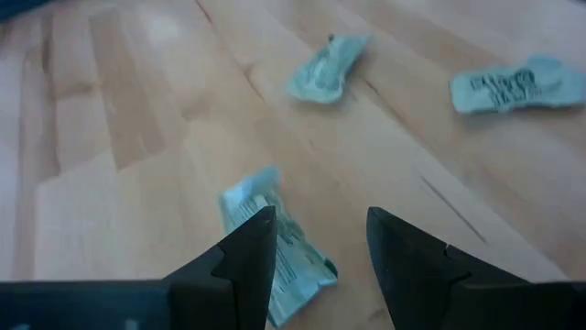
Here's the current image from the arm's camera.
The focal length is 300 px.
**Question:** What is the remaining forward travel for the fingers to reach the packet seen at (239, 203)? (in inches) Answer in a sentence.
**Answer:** The along-axis distance from the fingertips to the packet seen at (239, 203) works out to 0.6 inches.

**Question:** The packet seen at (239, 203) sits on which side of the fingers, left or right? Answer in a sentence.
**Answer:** In this image, the packet seen at (239, 203) sits on the gripper's left.

